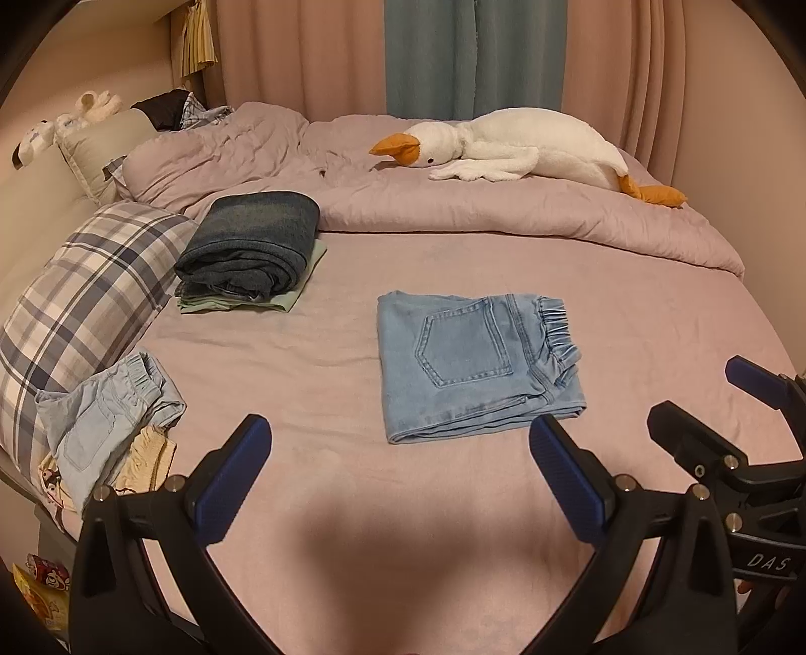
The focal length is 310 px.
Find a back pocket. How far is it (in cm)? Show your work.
Position in the image: (460, 346)
Edge pixels: (417, 360), (500, 335)
Apparent span = sqrt((500 - 417)^2 + (360 - 335)^2) = 87 px
Actual span ≈ 9.8 cm
Distance from the camera = focal length * actual span / apparent span = 310 * 9.8 / 87 = 34.9 cm
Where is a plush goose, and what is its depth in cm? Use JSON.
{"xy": [505, 144], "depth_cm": 63.1}
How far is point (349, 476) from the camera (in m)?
0.269
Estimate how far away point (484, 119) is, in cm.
68.0
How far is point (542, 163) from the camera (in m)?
0.606
